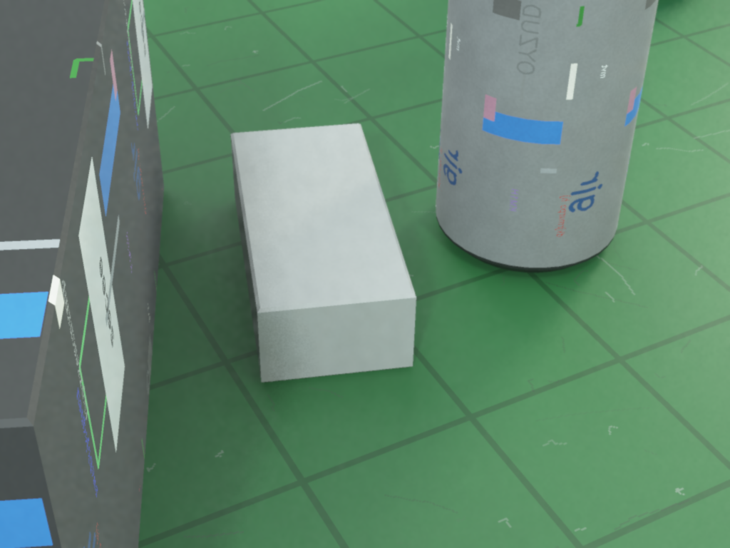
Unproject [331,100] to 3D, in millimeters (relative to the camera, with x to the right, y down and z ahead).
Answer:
(-11, -60, 402)

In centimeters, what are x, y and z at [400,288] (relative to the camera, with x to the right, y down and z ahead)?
(0.9, 0.4, 28.2)

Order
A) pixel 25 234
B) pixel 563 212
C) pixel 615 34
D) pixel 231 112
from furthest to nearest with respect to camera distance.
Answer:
pixel 231 112, pixel 563 212, pixel 615 34, pixel 25 234

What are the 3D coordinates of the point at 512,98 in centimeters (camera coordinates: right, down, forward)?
(3.7, -4.4, 29.1)

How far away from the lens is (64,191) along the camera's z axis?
0.19m

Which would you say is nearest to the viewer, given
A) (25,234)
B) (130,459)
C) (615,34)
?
(25,234)

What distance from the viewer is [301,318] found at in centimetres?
27.9

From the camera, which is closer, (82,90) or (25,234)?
(25,234)

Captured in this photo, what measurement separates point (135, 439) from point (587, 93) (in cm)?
13.7

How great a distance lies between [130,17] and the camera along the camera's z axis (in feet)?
0.93

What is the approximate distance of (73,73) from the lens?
0.22m

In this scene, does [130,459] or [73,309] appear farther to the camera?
[130,459]

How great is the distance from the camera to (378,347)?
289 millimetres

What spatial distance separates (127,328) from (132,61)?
0.07 m

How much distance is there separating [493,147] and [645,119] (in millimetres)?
113

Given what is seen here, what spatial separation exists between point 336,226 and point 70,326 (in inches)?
5.15

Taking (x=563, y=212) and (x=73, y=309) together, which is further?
(x=563, y=212)

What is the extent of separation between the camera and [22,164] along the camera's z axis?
19.3cm

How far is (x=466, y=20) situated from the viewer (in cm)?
28.9

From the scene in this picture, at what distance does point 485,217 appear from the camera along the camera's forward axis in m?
0.32

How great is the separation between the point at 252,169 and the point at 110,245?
0.10 meters

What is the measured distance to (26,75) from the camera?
217 mm

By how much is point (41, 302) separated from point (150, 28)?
297 millimetres
